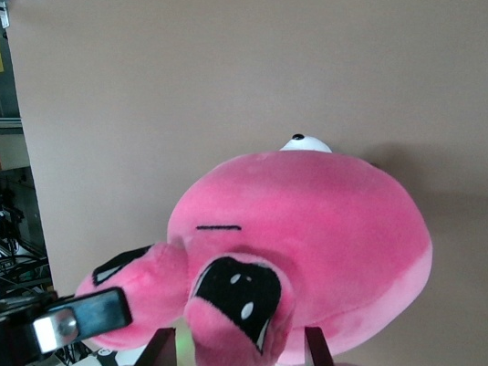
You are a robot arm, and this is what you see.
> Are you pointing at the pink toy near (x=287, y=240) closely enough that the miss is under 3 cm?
no
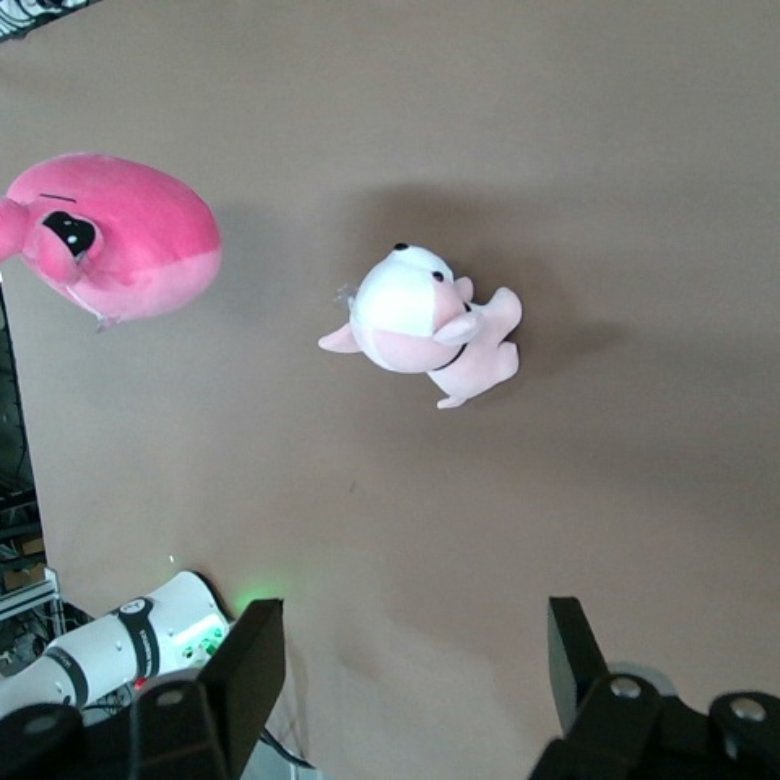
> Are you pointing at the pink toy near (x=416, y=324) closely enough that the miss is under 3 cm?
no
